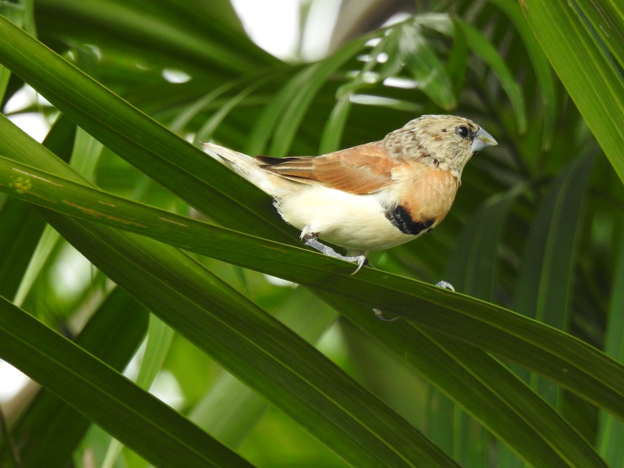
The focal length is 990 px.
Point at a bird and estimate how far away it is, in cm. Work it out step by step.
Location: (367, 184)
Edge pixels: (274, 202), (494, 144)
Apparent size = √((494 − 274)² + (202 − 144)²) = 228 px
Physical size ≈ 8.5 cm
Depth = focal length × physical size / apparent size = 990 × 8.5 / 228 = 36.9 cm
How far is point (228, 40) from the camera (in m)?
0.435
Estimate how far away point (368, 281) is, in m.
0.263
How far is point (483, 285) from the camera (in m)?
0.379
